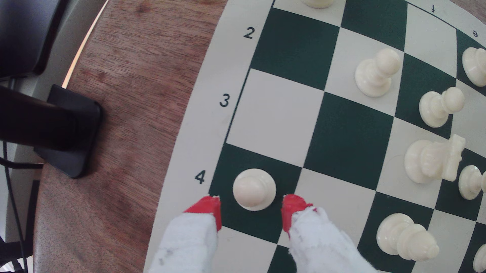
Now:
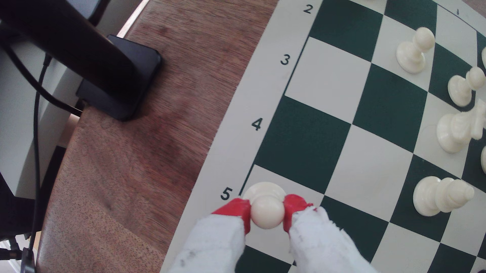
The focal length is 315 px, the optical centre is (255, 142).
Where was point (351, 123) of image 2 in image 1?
[302, 167]
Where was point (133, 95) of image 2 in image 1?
[80, 152]
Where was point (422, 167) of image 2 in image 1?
[387, 204]
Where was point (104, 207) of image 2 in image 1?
[77, 258]
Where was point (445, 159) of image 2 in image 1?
[414, 191]
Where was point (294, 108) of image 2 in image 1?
[238, 156]
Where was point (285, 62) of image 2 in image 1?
[225, 103]
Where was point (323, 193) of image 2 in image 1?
[276, 243]
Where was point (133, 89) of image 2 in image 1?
[79, 145]
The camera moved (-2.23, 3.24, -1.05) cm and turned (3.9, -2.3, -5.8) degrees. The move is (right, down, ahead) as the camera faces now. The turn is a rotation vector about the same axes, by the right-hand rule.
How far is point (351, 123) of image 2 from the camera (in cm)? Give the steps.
In image 1: (302, 167)
Lens distortion: small
Corrected for the turn = (302, 167) rotated by (-3.9, 2.3, 5.8) degrees = (312, 194)
Shift in y = 194 - 123 = 71 px
Pixels from centre = 194 - 142 = 52 px
Depth = (focal length · move down - pixels from centre · move ahead) / shift = (315 · 3.24 - 52 · (-1.05)) / 71 = (1020.6 - (-54.6)) / 71 = 1075.2 / 71 = 15.1 cm
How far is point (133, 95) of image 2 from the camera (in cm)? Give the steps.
In image 1: (80, 152)
Lens distortion: too large to triangulate
Estimated depth ≈ 16.0 cm
